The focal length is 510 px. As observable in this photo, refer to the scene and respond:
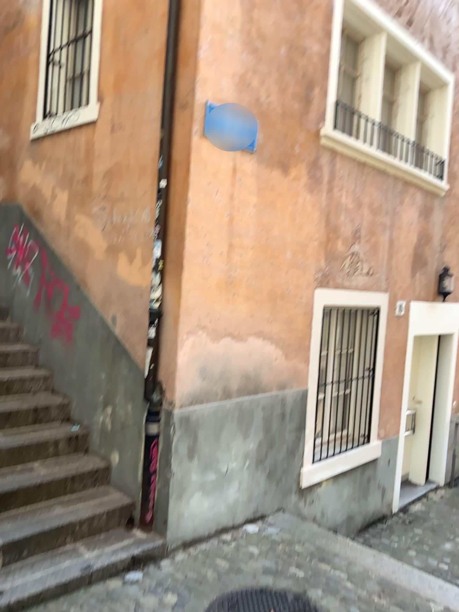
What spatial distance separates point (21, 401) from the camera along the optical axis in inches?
152

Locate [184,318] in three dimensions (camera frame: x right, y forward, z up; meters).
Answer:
(-0.31, 3.39, -0.09)

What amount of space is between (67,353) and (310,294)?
2110mm

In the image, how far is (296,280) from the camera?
4199 mm

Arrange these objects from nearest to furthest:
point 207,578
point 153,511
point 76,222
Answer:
point 207,578
point 153,511
point 76,222

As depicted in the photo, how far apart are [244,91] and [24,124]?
2384 millimetres

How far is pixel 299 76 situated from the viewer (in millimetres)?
4027

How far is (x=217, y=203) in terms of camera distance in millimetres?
3529

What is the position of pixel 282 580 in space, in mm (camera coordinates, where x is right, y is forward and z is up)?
(319, 3148, -1711)

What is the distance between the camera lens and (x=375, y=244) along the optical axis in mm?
4992

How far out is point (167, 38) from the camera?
3.42 metres

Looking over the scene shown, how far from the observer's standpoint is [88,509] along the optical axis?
3.27 m

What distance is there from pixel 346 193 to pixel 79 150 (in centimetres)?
237

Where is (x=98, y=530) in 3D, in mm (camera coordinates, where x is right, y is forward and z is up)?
(-865, 3324, -1479)

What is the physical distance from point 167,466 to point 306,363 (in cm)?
158

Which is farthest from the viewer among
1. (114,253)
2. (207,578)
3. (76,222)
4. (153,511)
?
(76,222)

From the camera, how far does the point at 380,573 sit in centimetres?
337

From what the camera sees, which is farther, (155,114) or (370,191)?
(370,191)

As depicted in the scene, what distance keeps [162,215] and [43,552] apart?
223 cm

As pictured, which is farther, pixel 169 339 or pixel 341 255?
pixel 341 255

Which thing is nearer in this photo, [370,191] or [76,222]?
[76,222]

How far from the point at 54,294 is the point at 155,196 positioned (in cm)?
147

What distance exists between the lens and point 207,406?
3.61 meters
